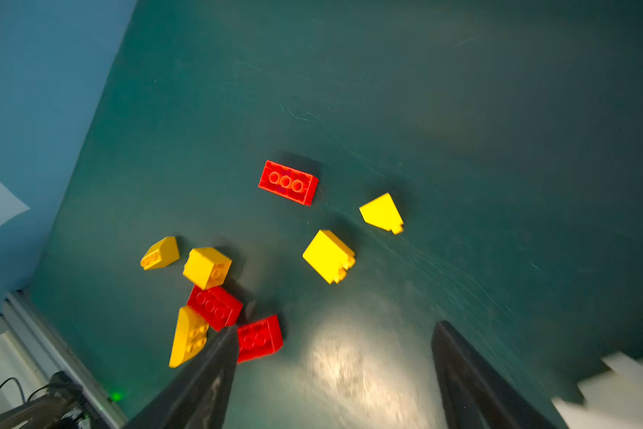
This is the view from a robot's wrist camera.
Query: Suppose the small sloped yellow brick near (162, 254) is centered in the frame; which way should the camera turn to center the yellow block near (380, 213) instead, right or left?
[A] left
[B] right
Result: [B]
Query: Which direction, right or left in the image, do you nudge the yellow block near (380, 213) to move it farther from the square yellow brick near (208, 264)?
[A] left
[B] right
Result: [B]
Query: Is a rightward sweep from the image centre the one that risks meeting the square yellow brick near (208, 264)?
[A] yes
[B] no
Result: [B]
